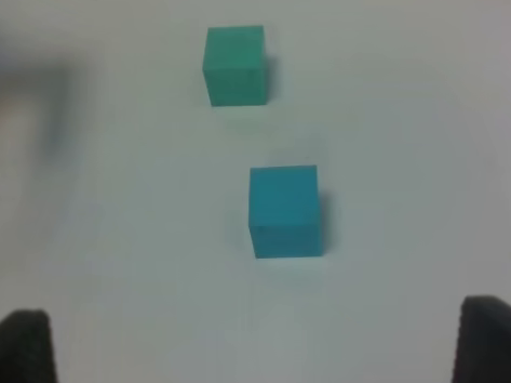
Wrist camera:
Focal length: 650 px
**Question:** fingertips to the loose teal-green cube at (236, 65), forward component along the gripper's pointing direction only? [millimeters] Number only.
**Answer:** 320

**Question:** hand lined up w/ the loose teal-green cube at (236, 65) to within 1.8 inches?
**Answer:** Yes.

